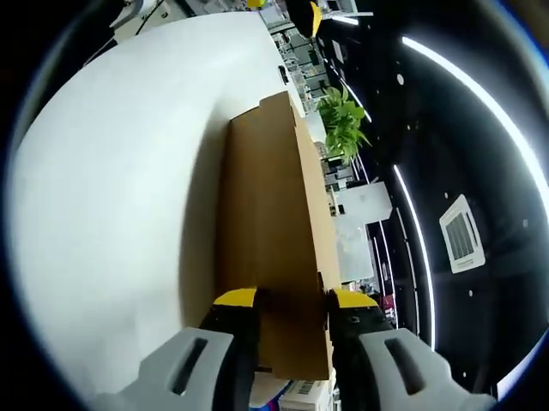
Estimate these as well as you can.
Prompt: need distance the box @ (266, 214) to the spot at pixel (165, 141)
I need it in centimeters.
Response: Straight line: 11.0 cm.

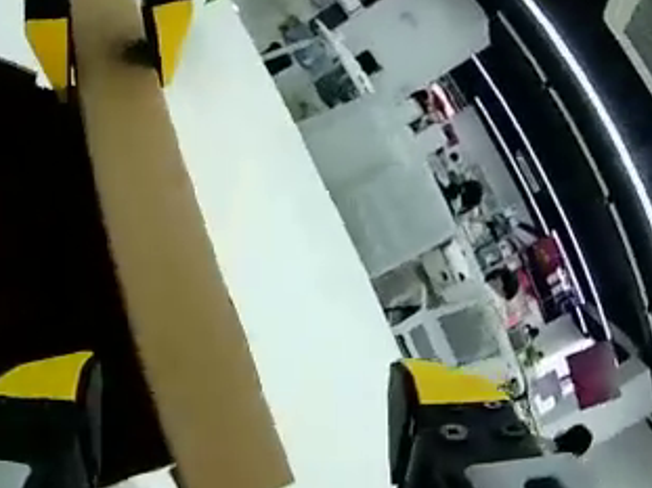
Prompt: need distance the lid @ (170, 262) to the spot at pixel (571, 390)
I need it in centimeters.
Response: Straight line: 368.0 cm.

